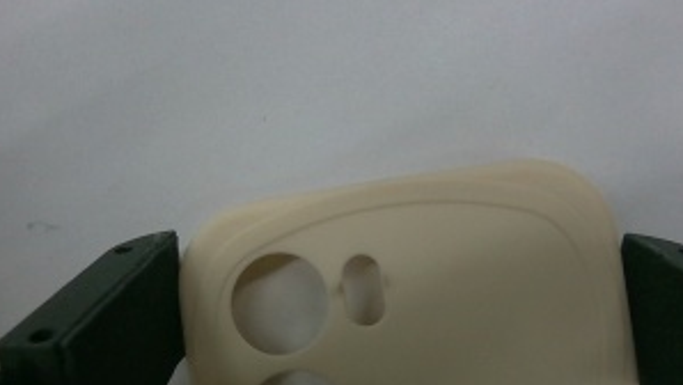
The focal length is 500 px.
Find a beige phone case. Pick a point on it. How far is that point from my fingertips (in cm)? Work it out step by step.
Where the fingertips would meet: pixel (396, 253), depth ≈ 11.4 cm
Beige phone case: pixel (406, 310), depth ≈ 8.1 cm
Forward = object depth - fingertip depth = 8.1 - 11.4 = -3.3 cm
Right of the fingertips ≈ -0.1 cm
Down from the fingertips ≈ 0.7 cm
Total distance = √(forward² + right² + down²) = √((-3.3)² + (-0.1)² + 0.7²) = 3.4 cm
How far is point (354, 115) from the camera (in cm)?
10.3
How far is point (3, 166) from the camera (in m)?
0.105
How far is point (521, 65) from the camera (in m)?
0.102
